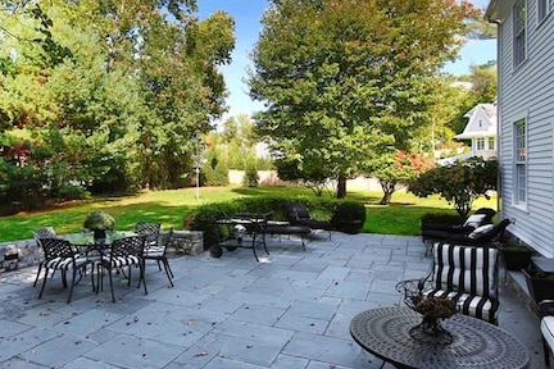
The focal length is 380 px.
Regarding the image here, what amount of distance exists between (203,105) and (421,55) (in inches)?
443

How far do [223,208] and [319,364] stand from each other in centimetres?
487

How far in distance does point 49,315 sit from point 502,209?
30.7 ft

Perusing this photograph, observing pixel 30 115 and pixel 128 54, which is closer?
pixel 30 115

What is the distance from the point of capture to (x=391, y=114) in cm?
1461

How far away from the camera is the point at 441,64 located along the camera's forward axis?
14.2m

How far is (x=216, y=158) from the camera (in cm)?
2388

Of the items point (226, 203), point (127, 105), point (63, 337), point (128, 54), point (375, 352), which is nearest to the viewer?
point (375, 352)

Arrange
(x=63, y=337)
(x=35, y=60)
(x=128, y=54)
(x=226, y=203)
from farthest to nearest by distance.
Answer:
1. (x=128, y=54)
2. (x=35, y=60)
3. (x=226, y=203)
4. (x=63, y=337)

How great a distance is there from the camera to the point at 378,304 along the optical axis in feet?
16.0

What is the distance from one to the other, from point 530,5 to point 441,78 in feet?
24.3

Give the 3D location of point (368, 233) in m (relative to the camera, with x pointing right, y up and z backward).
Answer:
(2.21, -1.21, -9.92)

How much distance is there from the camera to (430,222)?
903 centimetres

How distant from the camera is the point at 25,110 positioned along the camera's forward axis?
12.0 meters

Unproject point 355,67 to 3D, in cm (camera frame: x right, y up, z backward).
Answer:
(278, 426, -1430)

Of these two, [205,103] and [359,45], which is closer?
[359,45]

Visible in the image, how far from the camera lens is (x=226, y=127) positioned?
40.3 meters

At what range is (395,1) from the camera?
13704mm

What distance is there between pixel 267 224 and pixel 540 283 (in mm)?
4827

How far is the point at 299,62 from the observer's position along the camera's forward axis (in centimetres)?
1447

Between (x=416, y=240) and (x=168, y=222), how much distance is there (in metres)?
6.12

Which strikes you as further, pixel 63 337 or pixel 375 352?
pixel 63 337

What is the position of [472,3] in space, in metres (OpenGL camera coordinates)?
(7.11, 6.72, -15.08)
